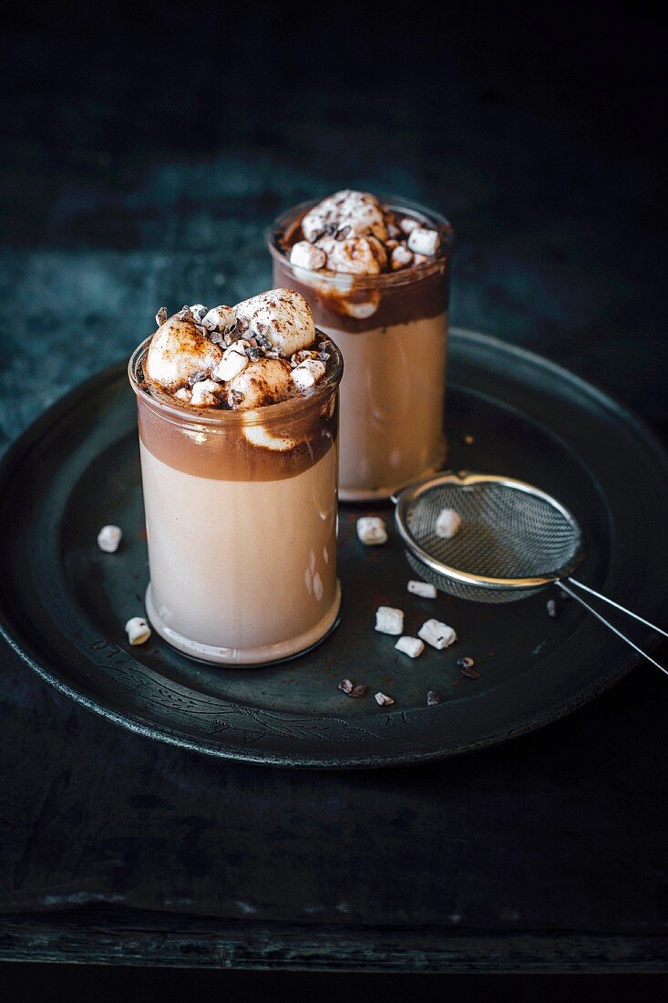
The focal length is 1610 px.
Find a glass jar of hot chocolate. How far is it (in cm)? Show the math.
Location: (375, 326)
Opposite edges: (348, 191), (405, 482)
Size in pixels = √((405 - 348)² + (482 - 191)²) = 297 px
Physical size ≈ 12.7 cm
Distance = focal length × physical size / size in pixels = 1610 × 12.7 / 297 = 68.8 cm
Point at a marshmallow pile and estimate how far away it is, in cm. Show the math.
Location: (237, 353)
Opposite edges: (145, 363), (325, 343)
Size in pixels = √((325 - 145)² + (363 - 343)²) = 181 px
Physical size ≈ 6.5 cm
Distance = focal length × physical size / size in pixels = 1610 × 6.5 / 181 = 57.8 cm
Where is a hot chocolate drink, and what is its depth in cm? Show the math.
Location: (241, 479)
Opposite edges: (238, 304), (243, 662)
Size in pixels = √((243 - 238)² + (662 - 304)²) = 358 px
Physical size ≈ 13.1 cm
Distance = focal length × physical size / size in pixels = 1610 × 13.1 / 358 = 58.9 cm
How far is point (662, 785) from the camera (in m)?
0.592
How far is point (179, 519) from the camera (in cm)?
59.2
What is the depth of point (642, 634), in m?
0.614
